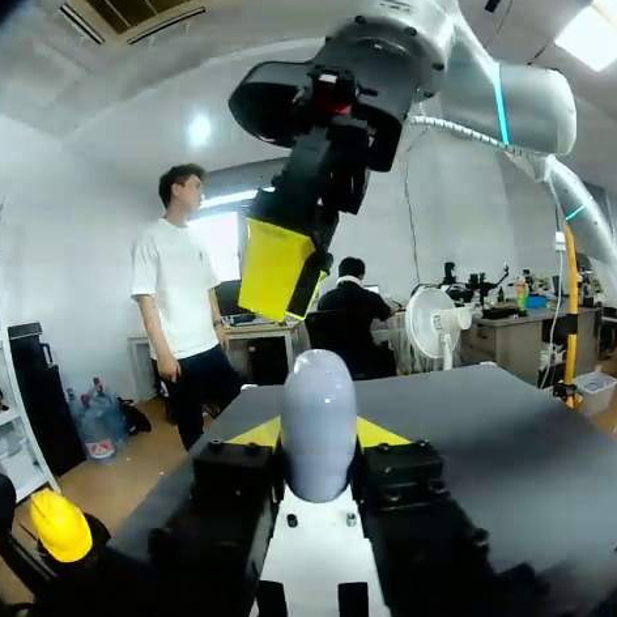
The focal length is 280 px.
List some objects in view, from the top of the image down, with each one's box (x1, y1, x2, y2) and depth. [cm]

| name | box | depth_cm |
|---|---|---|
| white electric fan | [405, 288, 472, 370] | 113.6 |
| gray desk | [461, 307, 599, 386] | 127.2 |
| black office chair | [305, 310, 386, 380] | 176.8 |
| plastic water bottle | [90, 378, 128, 447] | 147.1 |

